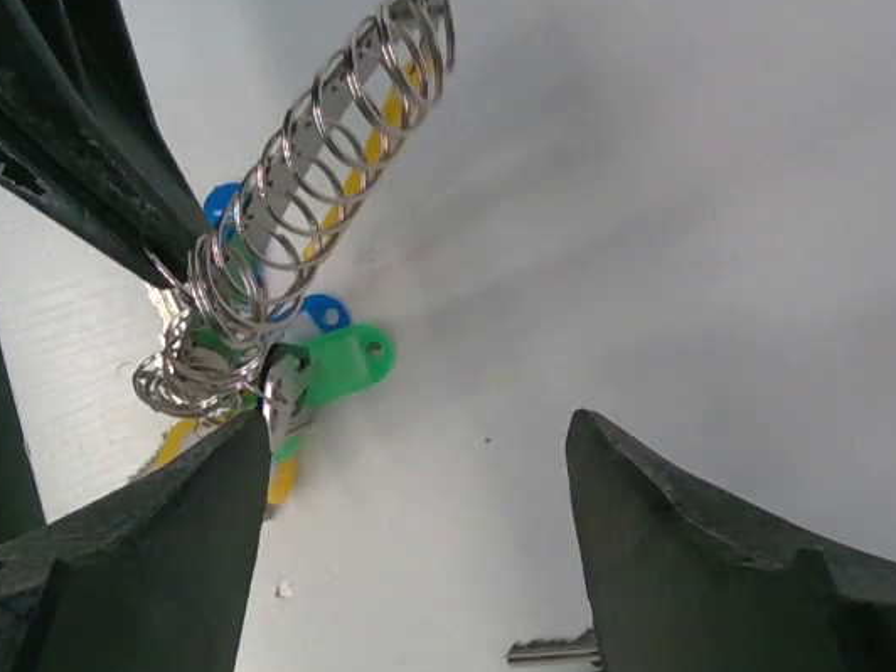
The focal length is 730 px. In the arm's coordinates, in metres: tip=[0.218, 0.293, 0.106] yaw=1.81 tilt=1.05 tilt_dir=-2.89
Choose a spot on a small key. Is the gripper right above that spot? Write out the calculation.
Small key: pixel (541, 652)
Spot straight below the gripper: (428, 439)
Gap right in the image ≈ 0.036 m
Gap up in the image ≈ -0.071 m
Image right, in the arm's axes = (cos(yaw), sin(yaw)) = (cos(1.81), sin(1.81)) = (-0.237, 0.972)
Image up, in the arm's axes = (-sin(yaw), cos(yaw)) = (-0.972, -0.237)
Move = gap right * image right + gap up * image up = 0.036 * (-0.237, 0.972) + (-0.071) * (-0.972, -0.237) = (0.060, 0.052) m
Target = tip + move = (0.218, 0.293) + (0.060, 0.052) = (0.278, 0.345) m
Length of the move = sqrt(0.060^2 + 0.052^2) = 0.079 m
Lined up (within 0.02 m)? 0.079 >= 0.02, so no
